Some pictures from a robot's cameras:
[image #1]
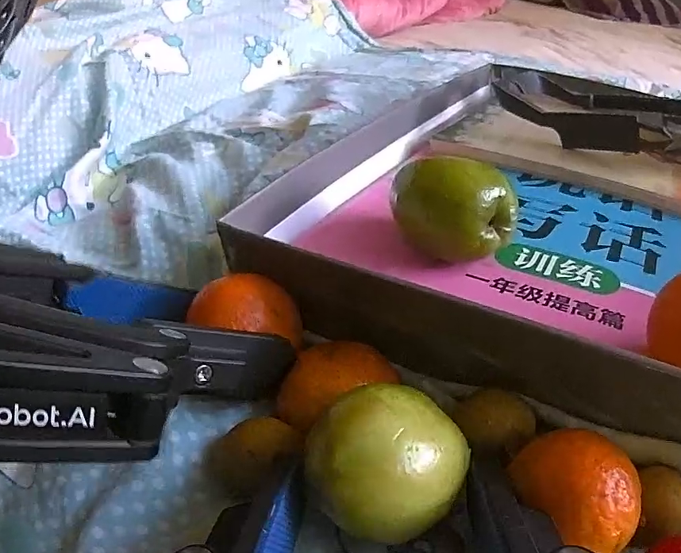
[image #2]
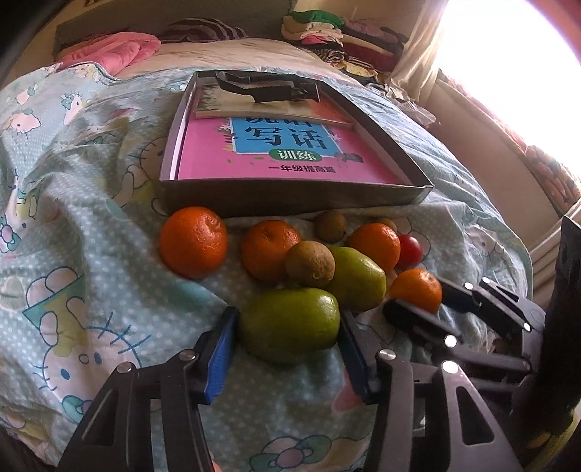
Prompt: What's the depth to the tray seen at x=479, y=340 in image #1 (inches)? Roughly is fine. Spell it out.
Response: five inches

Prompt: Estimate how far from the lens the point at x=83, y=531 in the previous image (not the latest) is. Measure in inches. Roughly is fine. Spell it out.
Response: four inches

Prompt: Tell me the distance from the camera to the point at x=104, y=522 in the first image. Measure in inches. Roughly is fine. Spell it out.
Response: four inches

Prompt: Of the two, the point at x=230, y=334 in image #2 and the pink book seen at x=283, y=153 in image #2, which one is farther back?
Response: the pink book seen at x=283, y=153 in image #2

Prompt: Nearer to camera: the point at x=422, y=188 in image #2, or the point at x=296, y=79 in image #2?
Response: the point at x=422, y=188 in image #2

